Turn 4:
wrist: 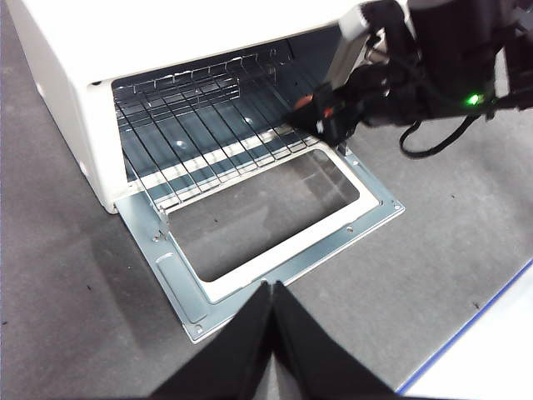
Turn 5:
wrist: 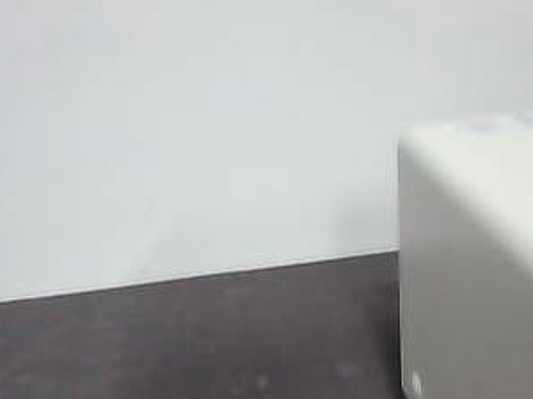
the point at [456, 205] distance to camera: 0.367 metres
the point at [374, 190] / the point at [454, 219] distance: 0.399 metres
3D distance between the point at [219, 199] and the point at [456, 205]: 0.407 metres
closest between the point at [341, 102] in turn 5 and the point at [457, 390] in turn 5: the point at [457, 390] in turn 5
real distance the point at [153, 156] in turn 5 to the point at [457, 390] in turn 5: 0.405 metres
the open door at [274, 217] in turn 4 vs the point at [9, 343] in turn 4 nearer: the point at [9, 343] in turn 4
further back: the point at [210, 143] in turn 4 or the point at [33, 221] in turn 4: the point at [210, 143] in turn 4
